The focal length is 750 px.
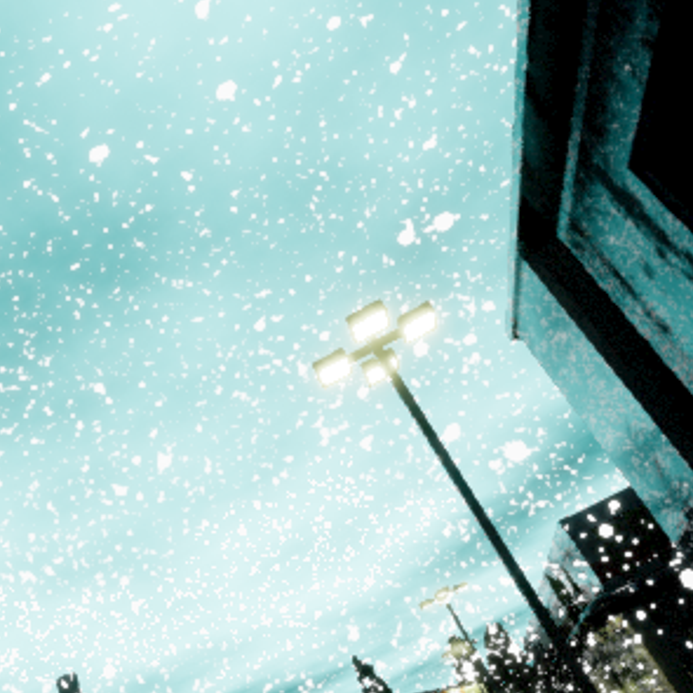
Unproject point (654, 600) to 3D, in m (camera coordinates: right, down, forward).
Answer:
(13.74, 11.98, 36.34)

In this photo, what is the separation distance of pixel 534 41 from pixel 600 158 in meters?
0.72

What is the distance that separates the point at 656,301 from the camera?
4131 mm

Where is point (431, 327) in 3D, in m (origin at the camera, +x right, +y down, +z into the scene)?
(1.46, -0.22, 15.18)

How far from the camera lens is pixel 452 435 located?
7.58 meters

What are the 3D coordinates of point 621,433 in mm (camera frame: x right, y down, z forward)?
(1540, 558, 4723)

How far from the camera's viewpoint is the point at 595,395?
4.82 metres

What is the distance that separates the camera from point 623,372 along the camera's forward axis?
14.3 ft

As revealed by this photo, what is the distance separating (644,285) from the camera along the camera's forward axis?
13.6 ft

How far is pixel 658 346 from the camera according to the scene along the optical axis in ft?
14.2

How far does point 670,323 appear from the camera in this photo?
13.4 ft

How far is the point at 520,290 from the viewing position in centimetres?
514

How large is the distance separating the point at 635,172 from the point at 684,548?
7.41 feet

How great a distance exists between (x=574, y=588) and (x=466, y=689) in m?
13.1

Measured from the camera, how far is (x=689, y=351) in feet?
13.3
